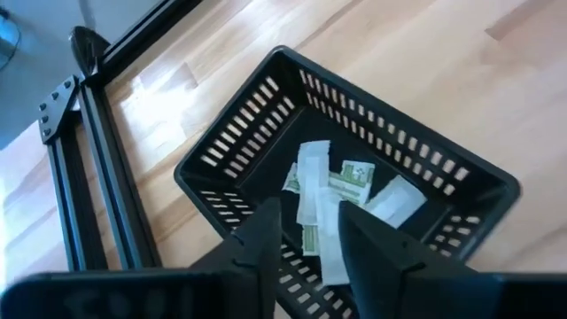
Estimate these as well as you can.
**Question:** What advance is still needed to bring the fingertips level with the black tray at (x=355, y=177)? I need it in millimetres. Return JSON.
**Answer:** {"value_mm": 80}

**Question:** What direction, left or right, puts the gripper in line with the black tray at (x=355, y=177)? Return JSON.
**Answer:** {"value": "right"}

